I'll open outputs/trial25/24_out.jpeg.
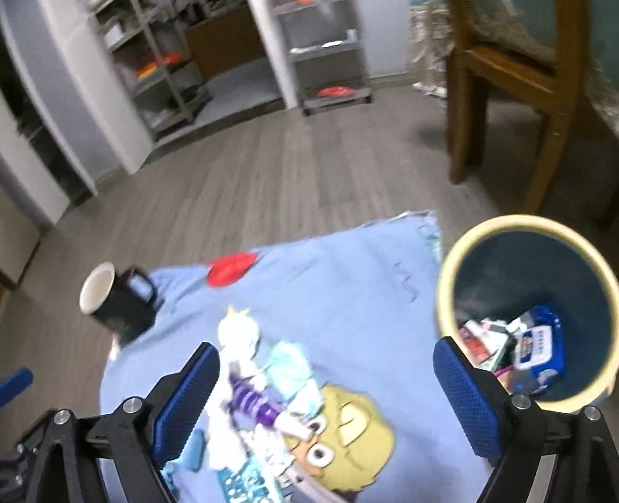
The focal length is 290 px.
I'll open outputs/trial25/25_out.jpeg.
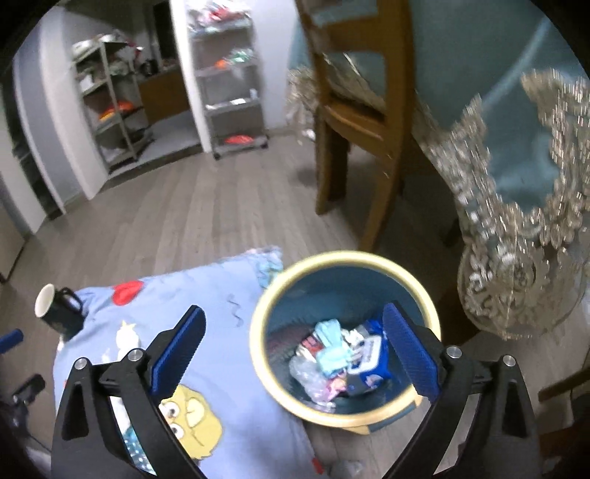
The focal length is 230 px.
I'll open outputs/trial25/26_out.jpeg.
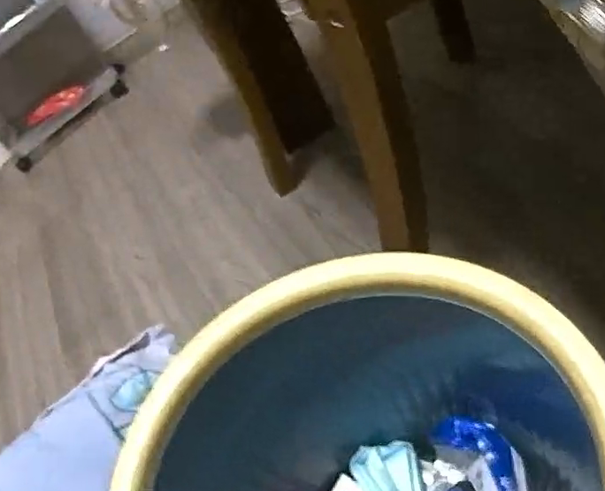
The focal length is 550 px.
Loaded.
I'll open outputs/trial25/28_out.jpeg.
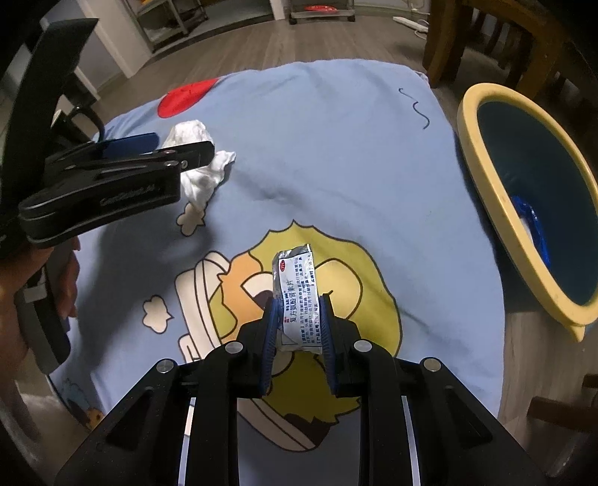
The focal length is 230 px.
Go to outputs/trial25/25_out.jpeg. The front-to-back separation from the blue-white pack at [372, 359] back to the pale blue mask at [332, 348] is 5.6 centimetres.
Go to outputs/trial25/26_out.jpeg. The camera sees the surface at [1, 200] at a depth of 123.0 centimetres.
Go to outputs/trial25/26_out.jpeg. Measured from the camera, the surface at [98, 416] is 33.4 centimetres away.
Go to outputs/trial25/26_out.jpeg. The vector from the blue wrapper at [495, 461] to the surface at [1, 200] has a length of 130.4 centimetres.
